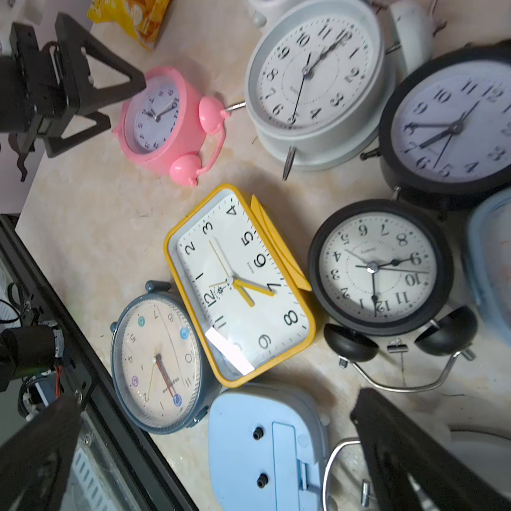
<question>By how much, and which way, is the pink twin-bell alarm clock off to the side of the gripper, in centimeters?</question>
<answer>Left by 5.6 cm</answer>
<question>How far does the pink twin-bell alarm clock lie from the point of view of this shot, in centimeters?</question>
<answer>31.6 cm</answer>
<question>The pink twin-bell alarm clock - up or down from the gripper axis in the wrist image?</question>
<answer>Up</answer>
